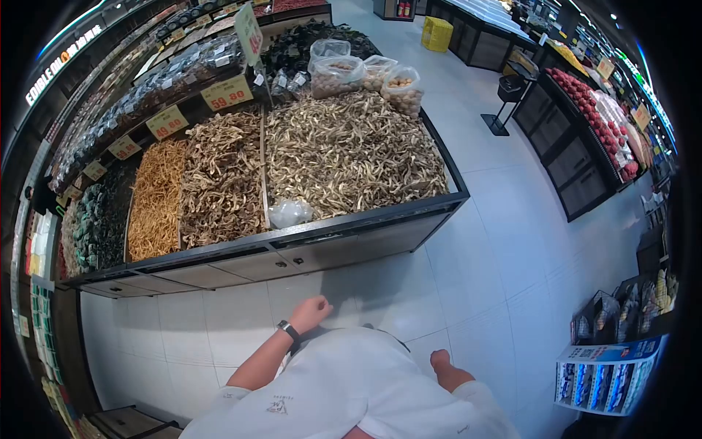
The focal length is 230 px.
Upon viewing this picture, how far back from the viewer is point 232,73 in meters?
0.695

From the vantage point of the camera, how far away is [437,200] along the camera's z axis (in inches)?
33.18

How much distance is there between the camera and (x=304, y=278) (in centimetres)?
155.1

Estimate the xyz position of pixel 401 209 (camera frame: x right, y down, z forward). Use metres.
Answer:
(0.233, -0.059, 0.850)

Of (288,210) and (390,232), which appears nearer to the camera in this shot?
(288,210)

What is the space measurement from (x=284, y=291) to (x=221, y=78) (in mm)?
1375

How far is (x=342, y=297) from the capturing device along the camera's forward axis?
4.841ft

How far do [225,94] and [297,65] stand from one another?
451 millimetres

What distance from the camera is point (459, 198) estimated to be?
32.54 inches

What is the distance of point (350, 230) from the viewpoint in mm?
868

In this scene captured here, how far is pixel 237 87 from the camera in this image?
747 mm

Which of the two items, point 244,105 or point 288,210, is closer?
point 288,210

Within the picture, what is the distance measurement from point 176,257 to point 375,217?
2.808 ft

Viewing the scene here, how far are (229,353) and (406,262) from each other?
1541mm

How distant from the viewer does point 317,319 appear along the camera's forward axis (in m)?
0.526

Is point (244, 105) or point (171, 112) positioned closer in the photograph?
point (171, 112)

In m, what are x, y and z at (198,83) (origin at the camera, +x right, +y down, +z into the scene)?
(-0.618, -0.606, 0.674)

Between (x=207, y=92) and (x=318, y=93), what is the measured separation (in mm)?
493

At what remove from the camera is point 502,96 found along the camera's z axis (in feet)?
5.424

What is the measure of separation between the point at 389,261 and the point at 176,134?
1602mm

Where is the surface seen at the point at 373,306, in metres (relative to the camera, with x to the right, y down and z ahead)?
(0.214, 0.553, 1.453)
